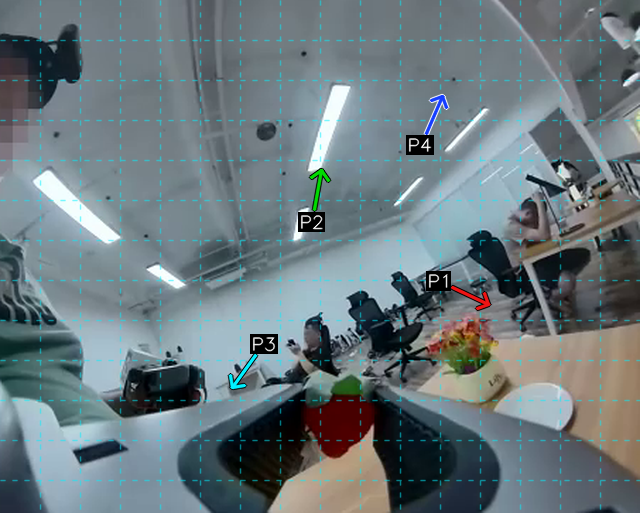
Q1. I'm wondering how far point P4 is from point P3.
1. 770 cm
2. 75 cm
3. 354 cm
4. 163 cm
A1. 1

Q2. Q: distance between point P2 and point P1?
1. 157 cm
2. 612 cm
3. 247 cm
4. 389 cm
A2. 4

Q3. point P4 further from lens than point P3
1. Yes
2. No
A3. 2

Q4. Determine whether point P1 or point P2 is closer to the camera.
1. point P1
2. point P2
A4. 1

